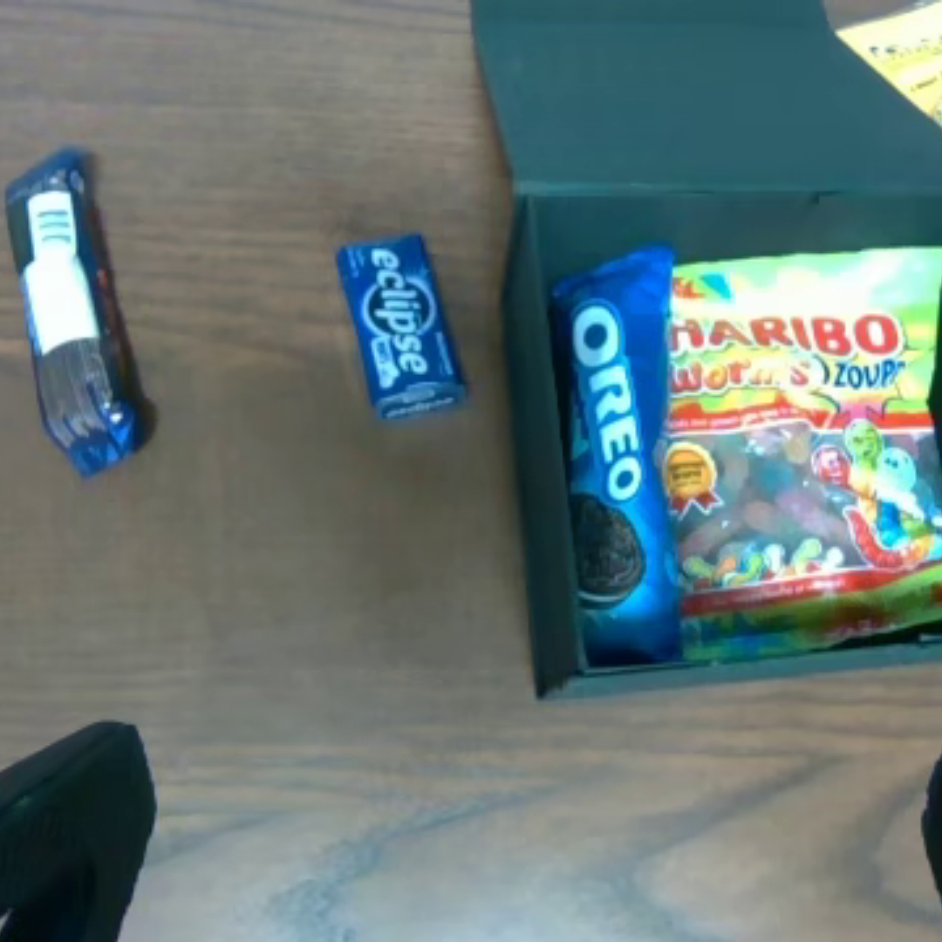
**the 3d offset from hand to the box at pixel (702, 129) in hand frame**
Right: 73 mm, then up: 44 mm, then forward: 322 mm.

